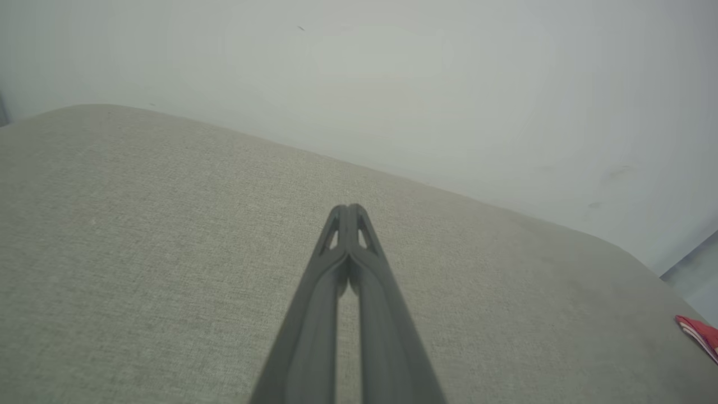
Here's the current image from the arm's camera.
Which is more close to camera, point column 105, row 183 or point column 199, row 123?
=> Point column 105, row 183.
Which is more close to camera, point column 297, row 107 or point column 258, row 272?
=> Point column 258, row 272.
Which is more close to camera, point column 561, row 25 or point column 252, row 296?
=> Point column 252, row 296.
So how far away from us is point column 631, row 164 in this picture? A rough figure will do.
=> 68 centimetres.
How far from point column 258, row 272 is point column 631, row 164? A rough figure will do.
=> 91 centimetres.
Estimate, in the real 3D scene, the distance from point column 252, row 296 to point column 561, row 25. A rough figure will do.
=> 69 centimetres.
